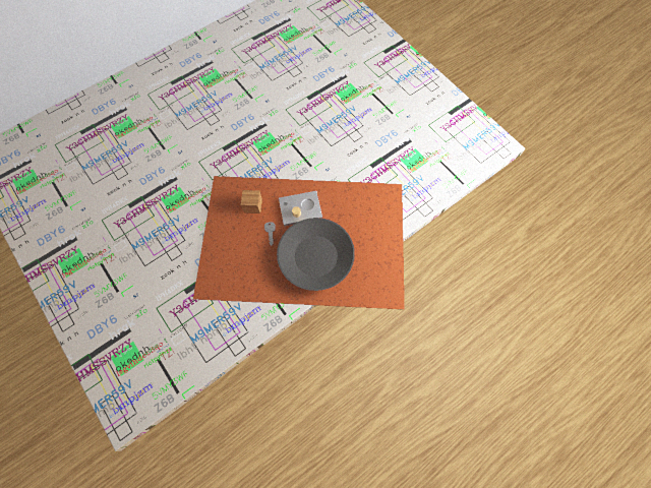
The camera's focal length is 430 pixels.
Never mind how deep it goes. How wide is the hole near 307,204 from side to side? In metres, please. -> 0.027m.
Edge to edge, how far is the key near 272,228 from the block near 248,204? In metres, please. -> 0.026m.
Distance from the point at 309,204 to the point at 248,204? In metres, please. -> 0.128m.
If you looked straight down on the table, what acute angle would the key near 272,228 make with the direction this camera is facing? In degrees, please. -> 6 degrees.
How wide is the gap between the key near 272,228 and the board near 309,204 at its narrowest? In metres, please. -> 0.018m.
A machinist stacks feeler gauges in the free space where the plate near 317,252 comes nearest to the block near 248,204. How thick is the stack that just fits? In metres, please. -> 0.075m.
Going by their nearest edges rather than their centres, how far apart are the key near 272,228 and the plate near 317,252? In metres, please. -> 0.025m.
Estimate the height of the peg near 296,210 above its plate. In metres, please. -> 0.015m.
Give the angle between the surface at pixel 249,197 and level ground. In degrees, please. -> 0 degrees.
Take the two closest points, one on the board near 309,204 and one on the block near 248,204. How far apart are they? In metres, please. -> 0.035m.
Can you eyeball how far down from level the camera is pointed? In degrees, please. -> 68 degrees.
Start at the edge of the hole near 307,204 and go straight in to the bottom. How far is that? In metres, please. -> 0.007m.
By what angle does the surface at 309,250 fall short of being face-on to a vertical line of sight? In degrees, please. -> 0 degrees.
